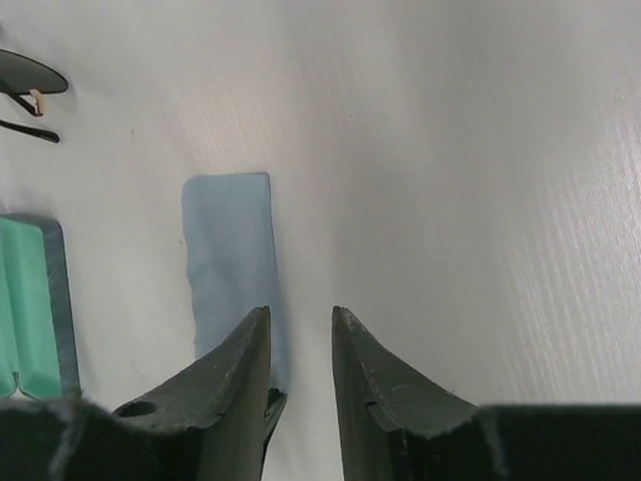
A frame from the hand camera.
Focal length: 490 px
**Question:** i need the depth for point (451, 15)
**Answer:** 8.0 in

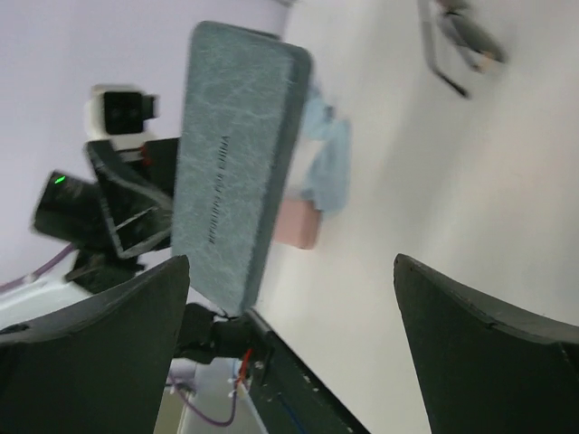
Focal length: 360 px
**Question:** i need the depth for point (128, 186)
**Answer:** 10.6 in

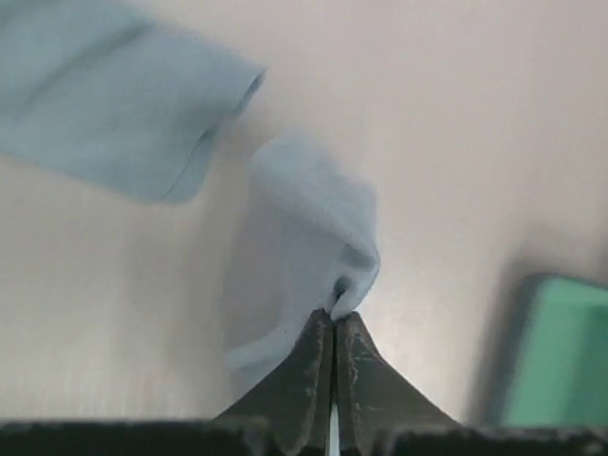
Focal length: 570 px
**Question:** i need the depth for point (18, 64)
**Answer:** 6.8 in

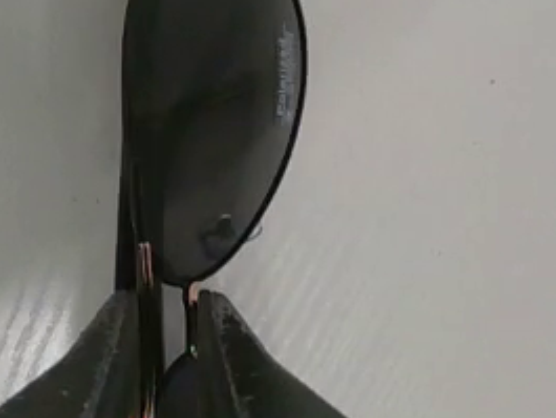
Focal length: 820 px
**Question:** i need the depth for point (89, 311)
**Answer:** 6.7 in

